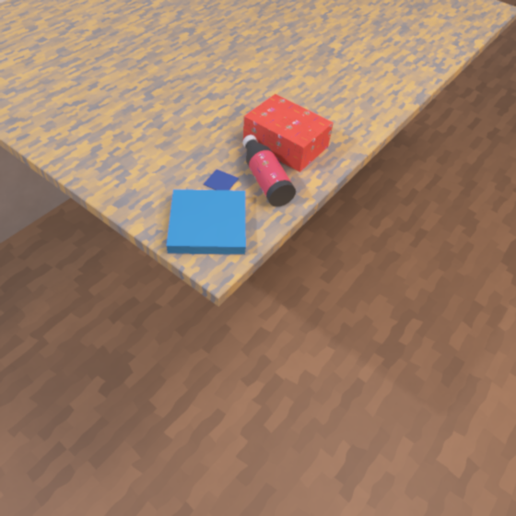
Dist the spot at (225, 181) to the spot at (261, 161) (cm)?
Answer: 9.0
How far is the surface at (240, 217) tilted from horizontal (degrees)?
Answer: 1
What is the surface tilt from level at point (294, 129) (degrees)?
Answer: 0
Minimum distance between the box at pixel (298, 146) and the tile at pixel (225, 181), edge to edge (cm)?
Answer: 10.2
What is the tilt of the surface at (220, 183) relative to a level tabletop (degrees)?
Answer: 0
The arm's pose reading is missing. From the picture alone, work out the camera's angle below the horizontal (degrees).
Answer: 52
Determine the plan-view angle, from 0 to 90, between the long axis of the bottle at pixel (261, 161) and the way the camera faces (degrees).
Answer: 26
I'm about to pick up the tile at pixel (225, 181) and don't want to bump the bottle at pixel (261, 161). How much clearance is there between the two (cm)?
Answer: 3.0
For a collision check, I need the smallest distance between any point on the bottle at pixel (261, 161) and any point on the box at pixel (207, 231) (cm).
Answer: 3.3
